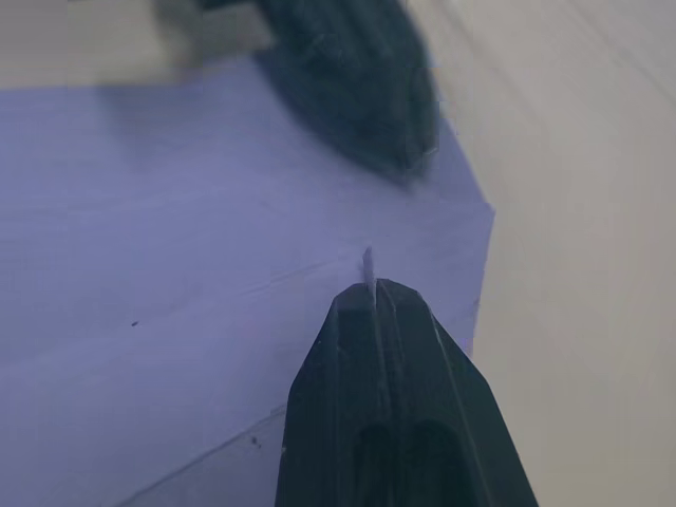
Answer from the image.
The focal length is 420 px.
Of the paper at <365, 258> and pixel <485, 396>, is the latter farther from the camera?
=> No
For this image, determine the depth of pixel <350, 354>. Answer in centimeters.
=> 6.5 centimeters
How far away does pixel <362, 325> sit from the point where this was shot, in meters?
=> 0.070 meters
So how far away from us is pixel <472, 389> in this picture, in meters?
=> 0.064 meters
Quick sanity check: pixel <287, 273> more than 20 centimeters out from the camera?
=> No
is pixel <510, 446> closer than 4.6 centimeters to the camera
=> No
